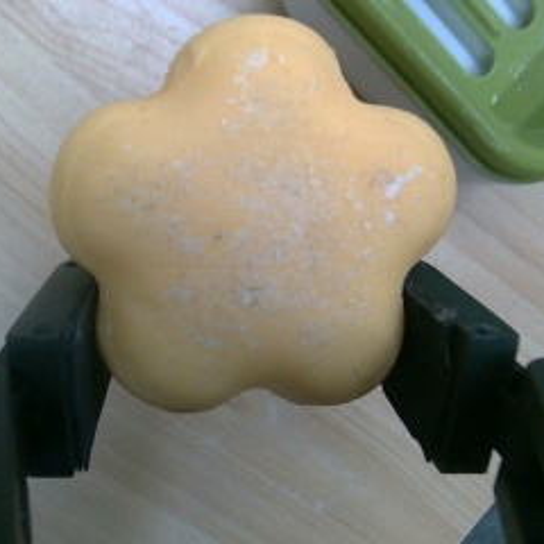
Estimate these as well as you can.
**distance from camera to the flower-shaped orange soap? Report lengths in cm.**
Approximately 7.1 centimeters

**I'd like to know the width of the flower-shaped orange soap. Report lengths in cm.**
Approximately 6.2 centimeters

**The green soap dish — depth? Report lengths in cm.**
Approximately 13.8 centimeters

